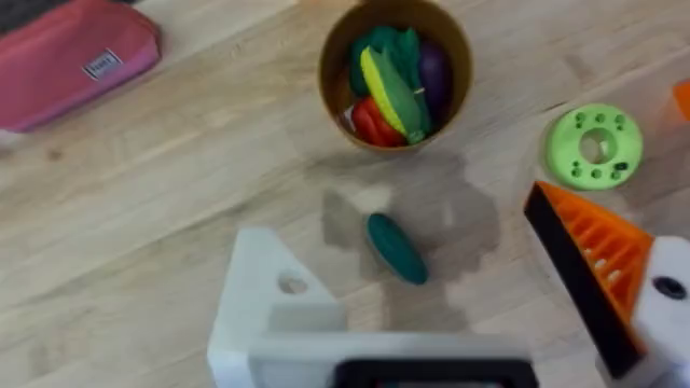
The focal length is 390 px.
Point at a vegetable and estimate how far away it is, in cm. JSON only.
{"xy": [396, 248], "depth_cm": 41.1}
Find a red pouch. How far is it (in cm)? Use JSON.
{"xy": [72, 58], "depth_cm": 40.6}
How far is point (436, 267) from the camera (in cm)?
43.5
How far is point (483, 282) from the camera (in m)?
0.43
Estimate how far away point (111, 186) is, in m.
0.48
